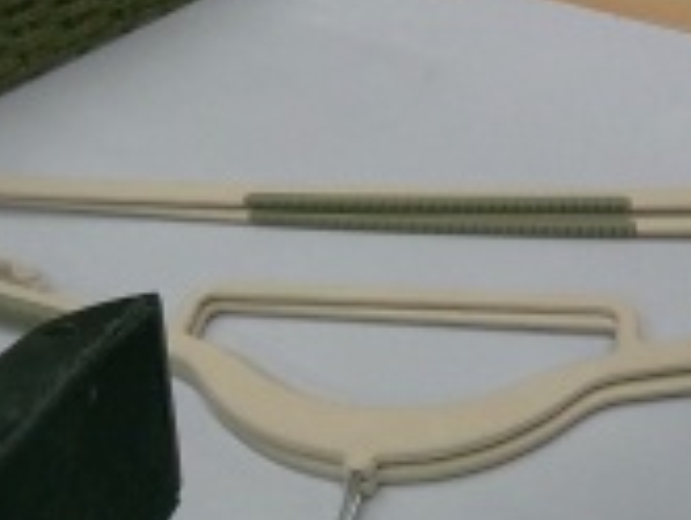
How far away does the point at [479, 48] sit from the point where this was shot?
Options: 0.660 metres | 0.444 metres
0.444 metres
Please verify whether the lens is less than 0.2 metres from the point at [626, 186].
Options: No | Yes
No
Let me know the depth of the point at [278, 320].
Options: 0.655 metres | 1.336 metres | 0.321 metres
0.321 metres
